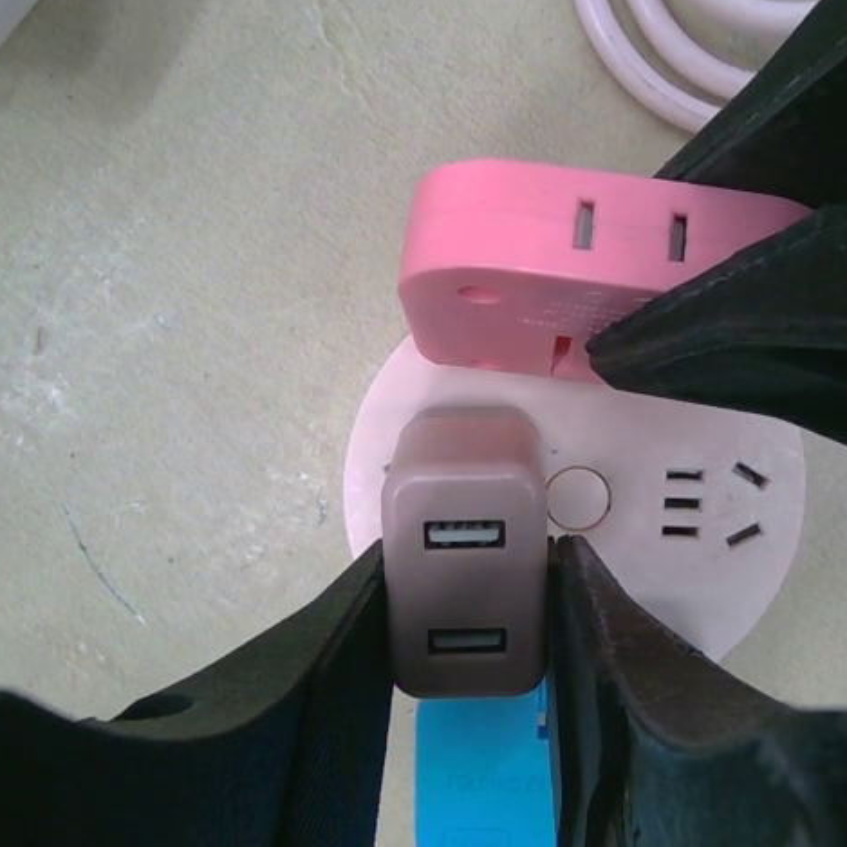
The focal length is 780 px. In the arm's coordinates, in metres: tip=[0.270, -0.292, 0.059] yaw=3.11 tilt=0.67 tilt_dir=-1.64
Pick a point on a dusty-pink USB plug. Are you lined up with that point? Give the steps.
Dusty-pink USB plug: at (466, 522)
Spot straight below the gripper: (485, 547)
Gap right in the image: about -0.002 m
Gap up in the image: about 0.013 m
Image right, in the arm's axes = (cos(yaw), sin(yaw)) = (cos(3.11), sin(3.11)) = (-1.000, 0.032)
Image up, in the arm's axes = (-sin(yaw), cos(yaw)) = (-0.032, -1.000)
Move = gap right * image right + gap up * image up = -0.002 * (-1.000, 0.032) + 0.013 * (-0.032, -1.000) = (0.002, -0.013) m
Target = tip + move = (0.270, -0.292) + (0.002, -0.013) = (0.272, -0.305) m
Distance to move = sqrt(0.002^2 + (-0.013)^2) = 0.013 m
Lined up (within 0.02 m)? 0.013 < 0.02, so yes
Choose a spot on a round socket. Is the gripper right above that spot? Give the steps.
Round socket: at (681, 569)
Spot straight below the gripper: (485, 547)
Gap right in the image: about 0.043 m
Gap up in the image: about -0.013 m
Image right, in the arm's axes = (cos(yaw), sin(yaw)) = (cos(3.11), sin(3.11)) = (-1.000, 0.032)
Image up, in the arm's axes = (-sin(yaw), cos(yaw)) = (-0.032, -1.000)
Move = gap right * image right + gap up * image up = 0.043 * (-1.000, 0.032) + (-0.013) * (-0.032, -1.000) = (-0.043, 0.014) m
Target = tip + move = (0.270, -0.292) + (-0.043, 0.014) = (0.227, -0.278) m
Distance to move = sqrt((-0.043)^2 + 0.014^2) = 0.045 m
Lined up (within 0.02 m)? 0.045 >= 0.02, so no
